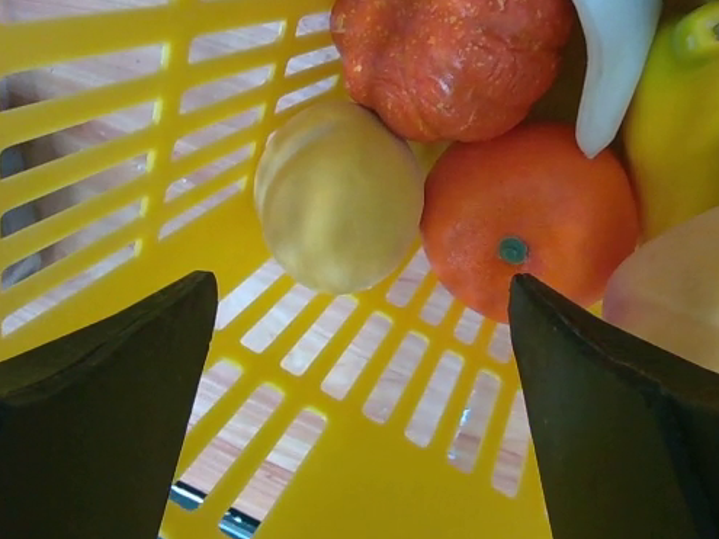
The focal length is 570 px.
To set a block down between the bumpy red-orange fruit seen at (448, 15) and the banana in the image, which side of the banana should it go on, left or right?
left

If you slide a sheet of paper down over the printed photo from its top edge, which of the orange seen at (527, 218) or the bumpy red-orange fruit seen at (448, 15) gets hidden first?
the bumpy red-orange fruit

Which of the banana or the orange seen at (527, 218) sits with a smaller gap to the image's upper border?
the banana

Suppose the gripper picks items starting from the bottom of the frame and working up. Which of the banana or the bumpy red-orange fruit seen at (448, 15) does it pick first?
the banana

In a mirrored copy of this image, which would be further left, the bumpy red-orange fruit seen at (448, 15) or the banana?
the banana

